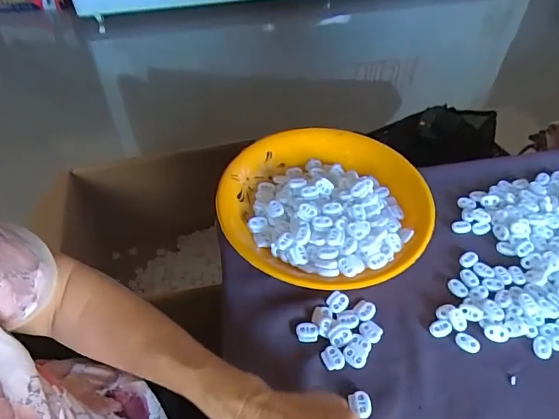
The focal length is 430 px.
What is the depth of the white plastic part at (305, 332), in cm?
42.1
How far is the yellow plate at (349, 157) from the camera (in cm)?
51.3
